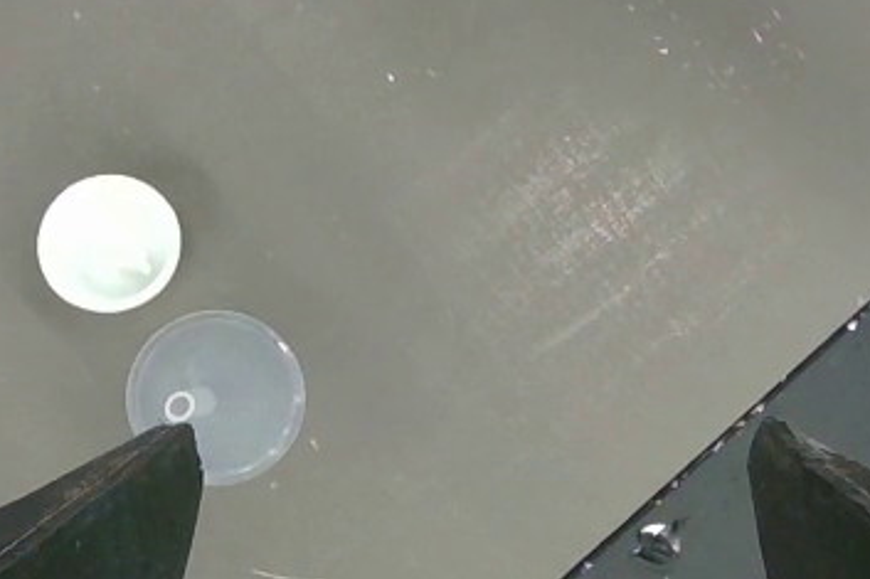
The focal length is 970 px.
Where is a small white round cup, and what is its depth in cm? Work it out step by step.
Pixel: (109, 247)
Edges: (38, 243), (181, 243)
Size in the image = 181 - 38 = 143 px
True size: about 4.5 cm
Depth = focal length * true size / size in the image = 970 * 4.5 / 143 = 30.5 cm
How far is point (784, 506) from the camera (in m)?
0.131
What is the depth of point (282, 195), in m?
0.364
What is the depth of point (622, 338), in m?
0.382
